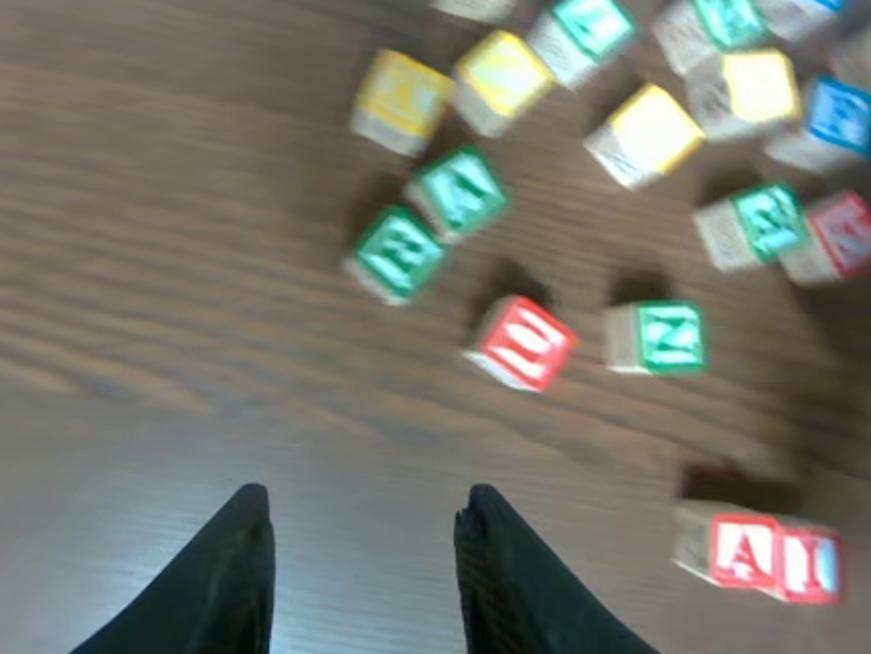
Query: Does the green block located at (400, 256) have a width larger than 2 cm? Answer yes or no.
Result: Yes
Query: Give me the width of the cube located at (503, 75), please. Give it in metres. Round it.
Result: 0.04 m, roughly.
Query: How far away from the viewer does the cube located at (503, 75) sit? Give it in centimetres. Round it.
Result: It's 29 cm away.
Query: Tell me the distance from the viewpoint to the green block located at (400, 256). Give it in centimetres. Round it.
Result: The depth is 28 cm.
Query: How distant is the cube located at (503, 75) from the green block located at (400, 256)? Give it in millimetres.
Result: Around 93 mm.
